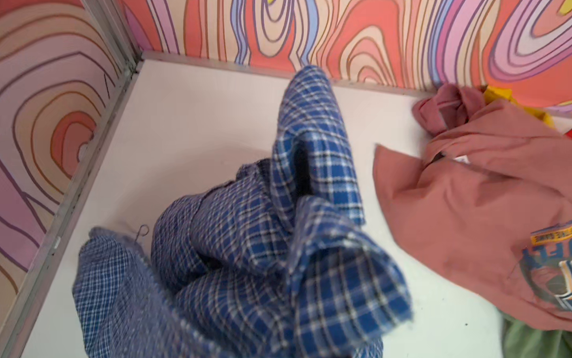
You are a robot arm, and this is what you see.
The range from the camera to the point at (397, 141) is 0.47m.
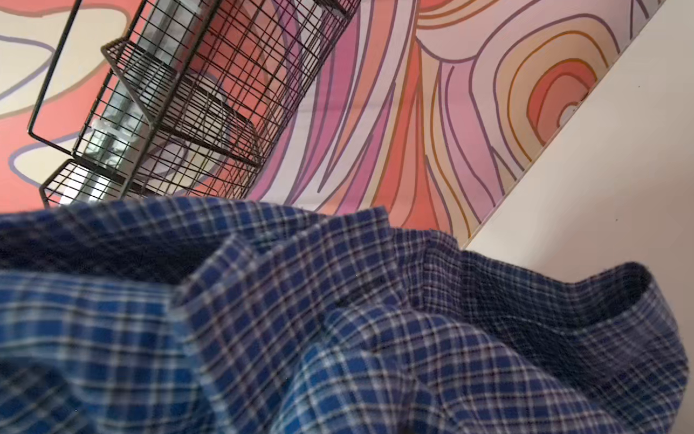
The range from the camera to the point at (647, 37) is 0.36m.
